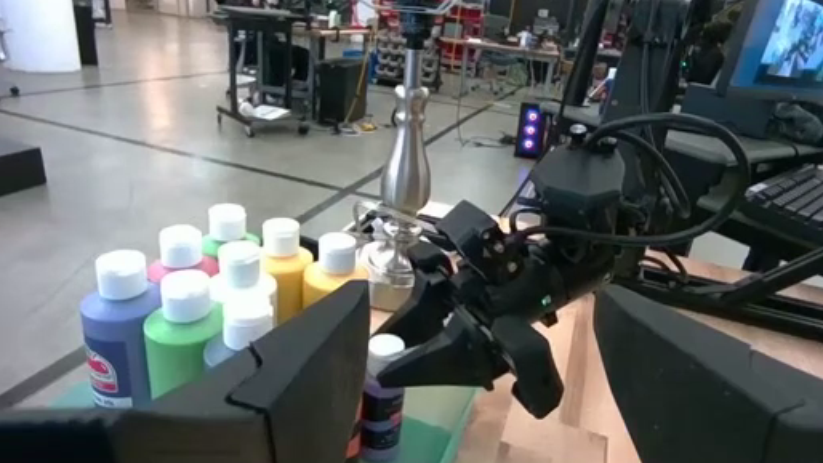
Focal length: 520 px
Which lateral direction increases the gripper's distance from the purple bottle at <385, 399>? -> right
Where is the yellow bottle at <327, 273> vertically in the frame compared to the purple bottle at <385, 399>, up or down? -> up
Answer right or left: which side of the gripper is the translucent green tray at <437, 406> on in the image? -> left
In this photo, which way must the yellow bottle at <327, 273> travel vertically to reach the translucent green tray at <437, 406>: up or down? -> down
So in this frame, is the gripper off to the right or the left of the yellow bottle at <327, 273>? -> right
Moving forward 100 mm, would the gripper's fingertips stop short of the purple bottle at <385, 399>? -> yes
